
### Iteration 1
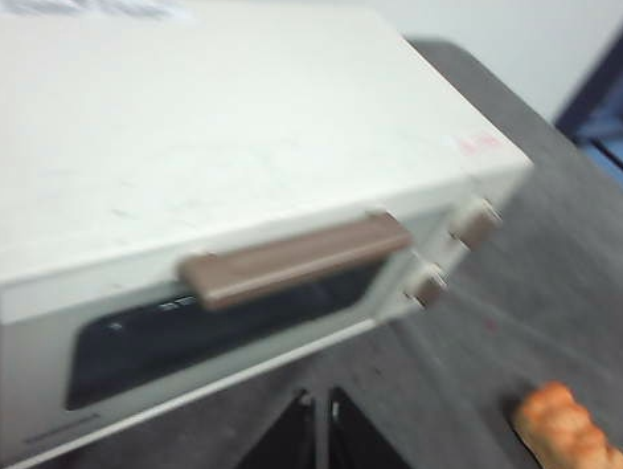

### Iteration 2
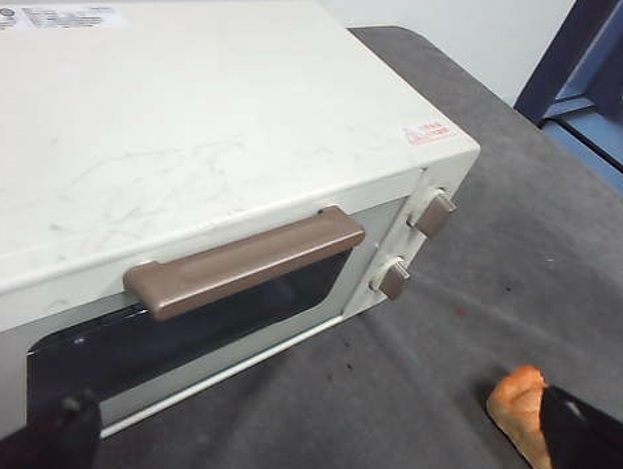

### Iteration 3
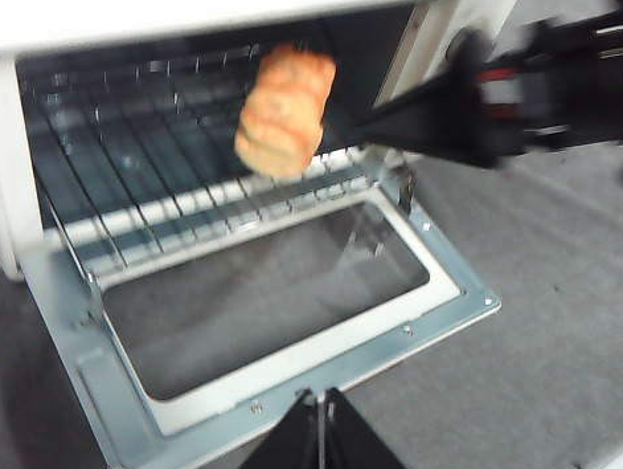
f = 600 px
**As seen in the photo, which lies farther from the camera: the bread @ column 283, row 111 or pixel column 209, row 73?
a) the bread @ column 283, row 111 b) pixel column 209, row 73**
b)

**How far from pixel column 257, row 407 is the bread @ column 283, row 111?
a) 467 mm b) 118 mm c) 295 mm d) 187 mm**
d)

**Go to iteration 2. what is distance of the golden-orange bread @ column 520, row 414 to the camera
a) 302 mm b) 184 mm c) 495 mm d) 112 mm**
c)

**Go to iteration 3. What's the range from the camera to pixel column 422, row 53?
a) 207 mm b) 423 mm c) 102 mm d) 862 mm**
b)

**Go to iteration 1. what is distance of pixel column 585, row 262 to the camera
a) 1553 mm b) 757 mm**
b)

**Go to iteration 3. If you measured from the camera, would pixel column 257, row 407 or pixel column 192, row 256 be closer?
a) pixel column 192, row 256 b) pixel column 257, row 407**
b)

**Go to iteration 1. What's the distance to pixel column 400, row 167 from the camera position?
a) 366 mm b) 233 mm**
a)

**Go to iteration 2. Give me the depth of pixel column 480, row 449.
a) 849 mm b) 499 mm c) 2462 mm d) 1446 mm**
b)

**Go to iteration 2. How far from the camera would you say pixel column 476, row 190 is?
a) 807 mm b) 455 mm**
a)

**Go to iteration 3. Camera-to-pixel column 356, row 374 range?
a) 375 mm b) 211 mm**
a)

